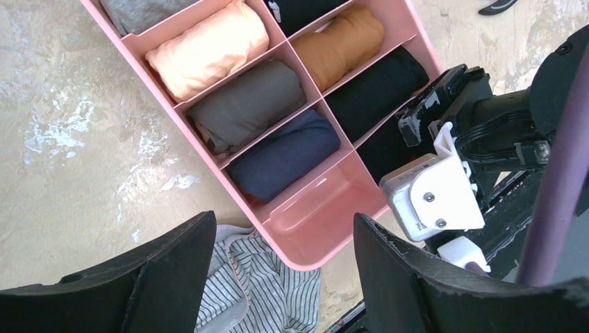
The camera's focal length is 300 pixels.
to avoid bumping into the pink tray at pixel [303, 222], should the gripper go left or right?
left
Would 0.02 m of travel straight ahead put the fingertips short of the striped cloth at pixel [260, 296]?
yep
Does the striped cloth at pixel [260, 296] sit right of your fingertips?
nope
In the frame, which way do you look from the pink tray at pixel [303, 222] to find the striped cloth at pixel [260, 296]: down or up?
down
